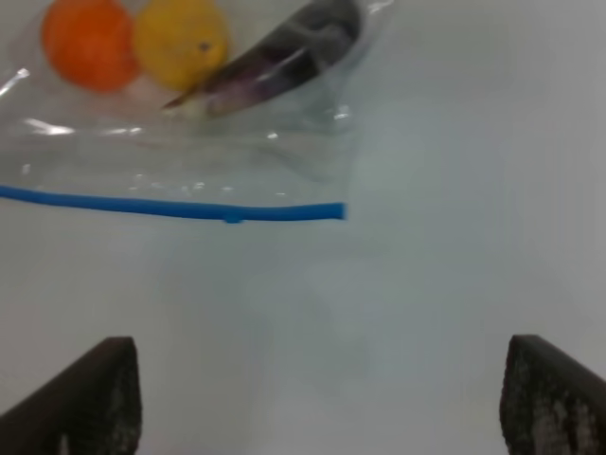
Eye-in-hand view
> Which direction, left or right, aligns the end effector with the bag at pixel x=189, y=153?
left
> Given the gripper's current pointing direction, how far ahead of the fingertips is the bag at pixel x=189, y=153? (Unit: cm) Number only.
37
